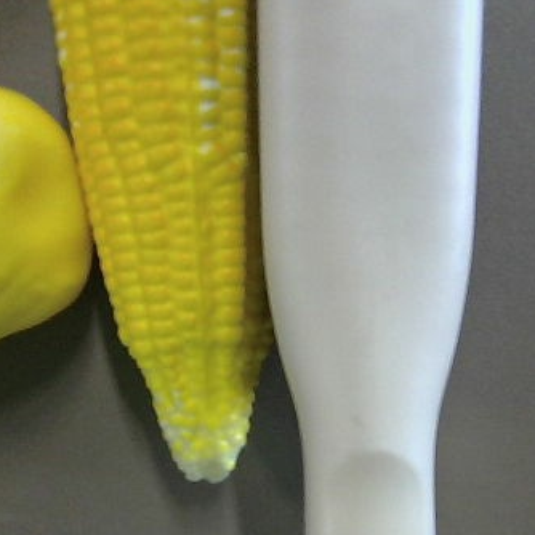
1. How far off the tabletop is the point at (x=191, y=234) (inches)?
1.6 inches.
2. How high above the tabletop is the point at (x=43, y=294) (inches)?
1.4 inches.
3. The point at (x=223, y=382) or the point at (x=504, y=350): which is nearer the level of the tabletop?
The point at (x=504, y=350).
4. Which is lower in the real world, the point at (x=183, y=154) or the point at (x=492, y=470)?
The point at (x=492, y=470).
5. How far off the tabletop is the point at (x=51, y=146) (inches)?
1.3 inches.
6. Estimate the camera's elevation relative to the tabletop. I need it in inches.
7.8 inches.
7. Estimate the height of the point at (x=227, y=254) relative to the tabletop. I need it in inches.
1.6 inches.
